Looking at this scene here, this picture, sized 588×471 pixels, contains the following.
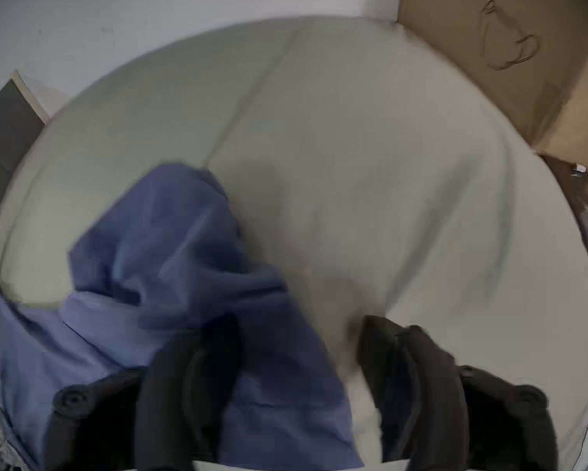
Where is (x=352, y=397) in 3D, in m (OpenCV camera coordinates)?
(0.029, 0.082, 0.090)

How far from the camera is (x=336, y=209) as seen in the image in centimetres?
13.5

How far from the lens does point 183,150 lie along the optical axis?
17.3cm

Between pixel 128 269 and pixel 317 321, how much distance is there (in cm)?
10.8

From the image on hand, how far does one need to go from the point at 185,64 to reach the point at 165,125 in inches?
8.08

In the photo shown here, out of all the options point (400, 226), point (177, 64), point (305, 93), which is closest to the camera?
point (400, 226)

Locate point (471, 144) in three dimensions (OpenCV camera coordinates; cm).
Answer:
(17.3, -8.8, 15.6)

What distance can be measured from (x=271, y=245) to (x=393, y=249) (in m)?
0.07

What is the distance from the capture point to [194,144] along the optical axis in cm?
17.5

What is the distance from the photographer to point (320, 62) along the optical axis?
0.753ft

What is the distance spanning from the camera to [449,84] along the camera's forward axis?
0.685 ft

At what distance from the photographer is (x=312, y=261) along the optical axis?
0.12 metres

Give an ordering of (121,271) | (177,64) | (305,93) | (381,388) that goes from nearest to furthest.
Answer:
(381,388)
(121,271)
(305,93)
(177,64)

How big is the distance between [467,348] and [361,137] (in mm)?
170

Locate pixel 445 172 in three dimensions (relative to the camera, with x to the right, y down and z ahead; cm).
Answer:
(12.0, -4.9, 14.3)

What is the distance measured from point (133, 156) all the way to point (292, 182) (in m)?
0.18

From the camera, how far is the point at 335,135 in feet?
0.54

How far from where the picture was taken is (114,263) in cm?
10.5

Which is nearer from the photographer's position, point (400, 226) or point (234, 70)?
point (400, 226)

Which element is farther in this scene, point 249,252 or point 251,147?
point 251,147

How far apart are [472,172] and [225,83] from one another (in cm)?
28.6

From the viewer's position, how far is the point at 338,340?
0.338 feet

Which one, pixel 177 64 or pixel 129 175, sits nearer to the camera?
pixel 129 175
